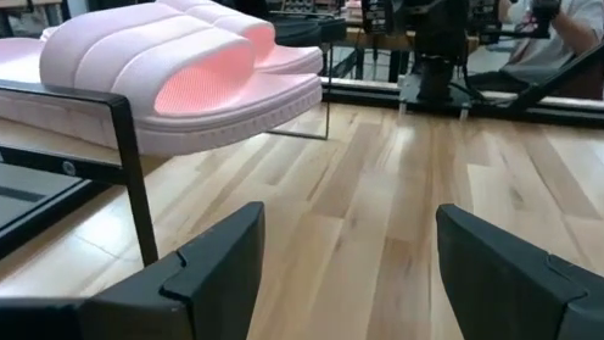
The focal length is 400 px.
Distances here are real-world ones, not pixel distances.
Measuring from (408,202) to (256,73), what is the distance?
25.7cm

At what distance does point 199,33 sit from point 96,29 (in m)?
0.053

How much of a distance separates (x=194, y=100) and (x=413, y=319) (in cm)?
22.4

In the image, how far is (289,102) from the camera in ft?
0.669

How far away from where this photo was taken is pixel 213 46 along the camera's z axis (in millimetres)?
219

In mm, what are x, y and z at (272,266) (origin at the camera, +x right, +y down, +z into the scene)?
(-26, 84, 352)

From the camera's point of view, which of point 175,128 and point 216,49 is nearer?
point 175,128

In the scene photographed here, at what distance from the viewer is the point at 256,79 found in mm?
245

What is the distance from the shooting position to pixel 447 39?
2.139ft

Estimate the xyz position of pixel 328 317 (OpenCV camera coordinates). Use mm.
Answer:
(20, 110, 300)

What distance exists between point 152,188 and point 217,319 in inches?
17.12

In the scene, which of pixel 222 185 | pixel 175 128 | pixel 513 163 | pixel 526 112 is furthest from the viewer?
pixel 526 112

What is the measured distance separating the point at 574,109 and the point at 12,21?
3.958 m

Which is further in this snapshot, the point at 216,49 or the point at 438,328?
the point at 438,328

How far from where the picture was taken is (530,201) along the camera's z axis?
440mm

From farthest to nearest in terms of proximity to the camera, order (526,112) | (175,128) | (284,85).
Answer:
(526,112), (284,85), (175,128)

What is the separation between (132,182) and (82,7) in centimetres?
445.3

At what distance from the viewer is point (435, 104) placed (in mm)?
694

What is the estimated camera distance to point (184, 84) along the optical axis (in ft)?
0.650

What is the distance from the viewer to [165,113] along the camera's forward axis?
18.8cm

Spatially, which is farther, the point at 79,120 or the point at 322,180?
the point at 322,180

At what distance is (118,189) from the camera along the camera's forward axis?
0.474 meters

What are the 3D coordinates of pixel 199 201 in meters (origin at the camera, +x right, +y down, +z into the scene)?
(-0.114, 0.035, 0.448)
